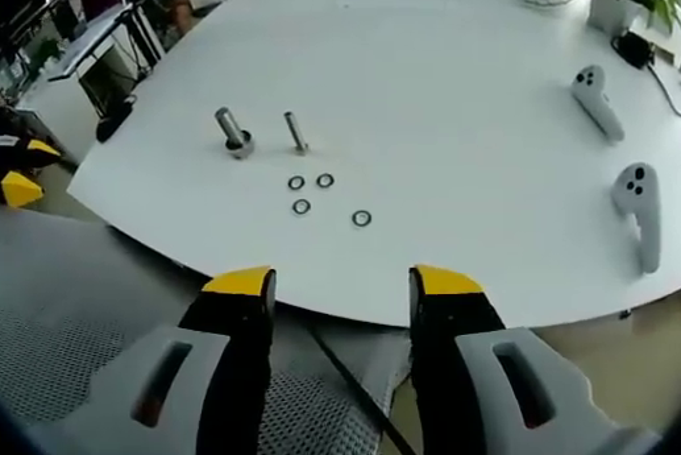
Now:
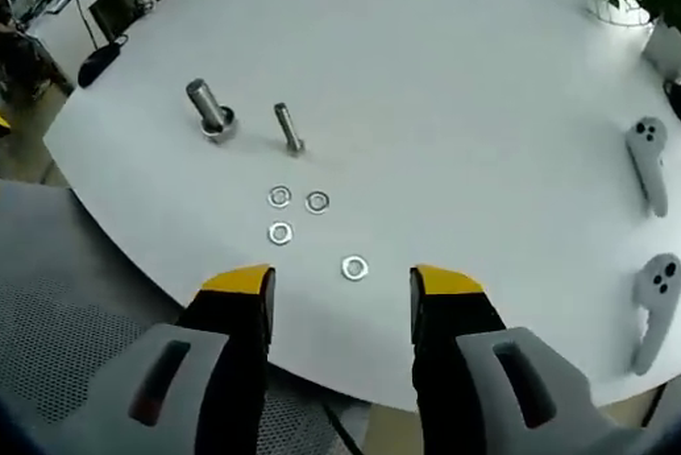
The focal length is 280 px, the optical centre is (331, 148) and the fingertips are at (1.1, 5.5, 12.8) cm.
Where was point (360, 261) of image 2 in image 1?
[366, 212]
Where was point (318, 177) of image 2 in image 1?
[324, 165]
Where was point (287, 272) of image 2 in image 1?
[310, 234]
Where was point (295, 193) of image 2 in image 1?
[307, 178]
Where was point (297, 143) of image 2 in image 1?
[303, 145]
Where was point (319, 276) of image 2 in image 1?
[334, 231]
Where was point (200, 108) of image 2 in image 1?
[226, 130]
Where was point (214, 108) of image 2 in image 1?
[235, 130]
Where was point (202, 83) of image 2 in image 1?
[226, 110]
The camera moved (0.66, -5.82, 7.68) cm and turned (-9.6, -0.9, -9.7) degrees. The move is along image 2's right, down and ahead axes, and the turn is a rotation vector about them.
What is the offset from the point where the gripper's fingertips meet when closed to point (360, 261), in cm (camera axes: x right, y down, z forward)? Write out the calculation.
Match in image 1: (366, 212)
Lens distortion: small
Corrected for the turn = (366, 212) rotated by (9.6, 0.9, 9.7) degrees = (362, 169)
Disparity in y = 169 - 261 = -92 px
Pixels from centre = 169 - 148 = 21 px
Depth = (focal length * move down - pixels from centre * move ahead) / disparity = (280 * (-5.82) - 21 * 7.68) / (-92) = (-1629.6 - 161.28) / (-92) = -1790.88 / (-92) = 19.5 cm
Right of the camera ≈ 2.1 cm
Down from the camera ≈ 8.4 cm
Offset = (right, down, depth) - fingertips = (2.1, 8.4, 19.5) - (1.1, 5.5, 12.8) = (1.0, 2.9, 6.7) cm
Would closing now pinch that exact spot? no
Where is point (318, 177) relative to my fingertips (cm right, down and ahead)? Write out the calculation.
Match in image 1: (324, 165)
Lens distortion: small
Corrected for the turn = (324, 165) rotated by (9.6, 0.9, 9.7) degrees = (330, 117)
Disparity in y = 117 - 177 = -60 px
Pixels from centre = 117 - 148 = -31 px
Depth = (focal length * move down - pixels from centre * move ahead) / disparity = (280 * (-5.82) - (-31) * 7.68) / (-60) = (-1629.6 - (-238.08)) / (-60) = -1391.52 / (-60) = 23.2 cm
Right of the camera = (x - centre x) * depth / focal length = (318 - 331) * 23.2 / 280 = -1.1 cm
Down from the camera = (y - centre y) * depth / focal length = (177 - 148) * 23.2 / 280 = 2.4 cm
Offset = (right, down, depth) - fingertips = (-1.1, 2.4, 23.2) - (1.1, 5.5, 12.8) = (-2.2, -3.1, 10.4) cm
Would closing now pinch that exact spot? no
